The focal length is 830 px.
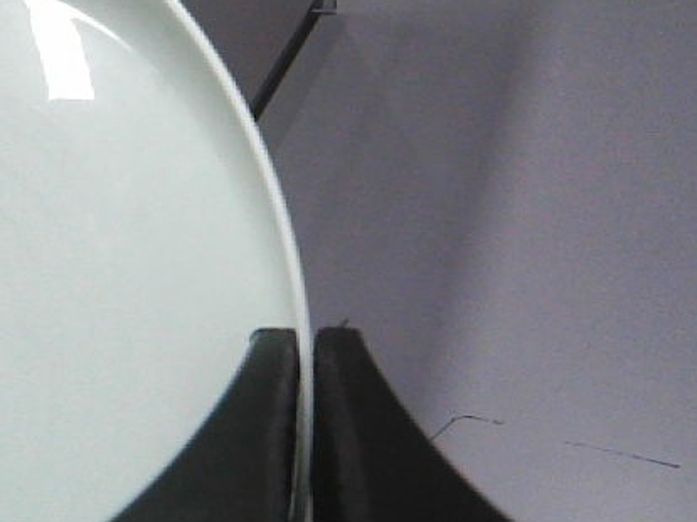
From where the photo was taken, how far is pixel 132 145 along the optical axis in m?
0.153

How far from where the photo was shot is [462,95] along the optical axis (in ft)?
5.841

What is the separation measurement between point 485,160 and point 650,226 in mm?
329

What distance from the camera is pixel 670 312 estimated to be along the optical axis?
1.330 metres

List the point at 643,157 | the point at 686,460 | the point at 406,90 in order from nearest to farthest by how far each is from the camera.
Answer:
the point at 686,460 → the point at 643,157 → the point at 406,90

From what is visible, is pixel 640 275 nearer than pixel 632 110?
Yes

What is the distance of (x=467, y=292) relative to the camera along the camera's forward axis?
1.409 meters

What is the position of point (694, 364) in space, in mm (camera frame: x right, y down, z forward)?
(500, 147, 1261)

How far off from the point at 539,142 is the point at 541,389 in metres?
0.571

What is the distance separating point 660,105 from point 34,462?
1691 millimetres

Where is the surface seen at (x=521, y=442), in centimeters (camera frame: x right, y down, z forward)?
(24.0, 25.2, 121.5)

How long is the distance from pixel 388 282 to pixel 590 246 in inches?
13.66

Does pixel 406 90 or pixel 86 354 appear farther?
pixel 406 90

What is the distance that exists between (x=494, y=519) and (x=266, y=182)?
0.079 meters

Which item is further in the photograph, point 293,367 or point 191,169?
point 191,169

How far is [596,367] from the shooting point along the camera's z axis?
4.194 feet

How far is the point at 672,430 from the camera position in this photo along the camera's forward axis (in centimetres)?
119.7

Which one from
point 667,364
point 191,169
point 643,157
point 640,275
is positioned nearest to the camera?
point 191,169

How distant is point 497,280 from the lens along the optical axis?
1417mm

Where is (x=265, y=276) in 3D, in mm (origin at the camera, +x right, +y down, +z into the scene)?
(-15, 3, 149)

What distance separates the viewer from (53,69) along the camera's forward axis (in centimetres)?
15.4

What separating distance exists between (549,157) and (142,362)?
1.531m

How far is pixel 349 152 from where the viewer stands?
1703 millimetres
